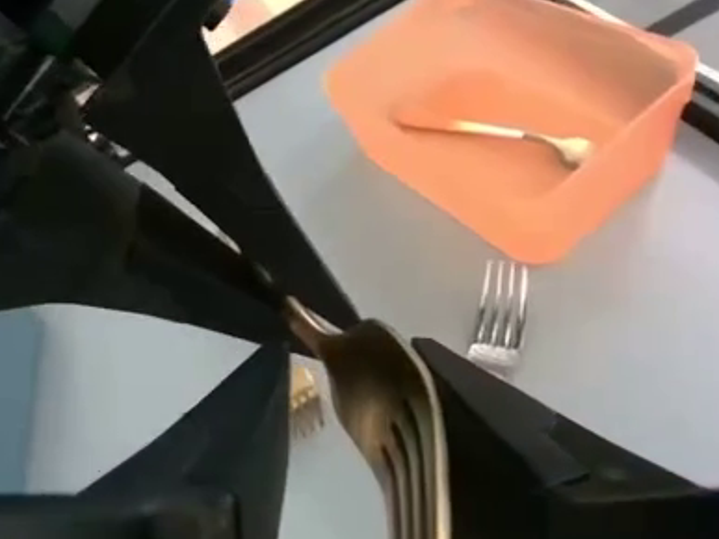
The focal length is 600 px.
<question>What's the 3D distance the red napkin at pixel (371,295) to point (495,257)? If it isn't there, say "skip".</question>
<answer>skip</answer>
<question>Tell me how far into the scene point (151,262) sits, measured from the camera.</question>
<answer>~4.1 inches</answer>
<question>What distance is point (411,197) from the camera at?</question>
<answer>~15.7 inches</answer>
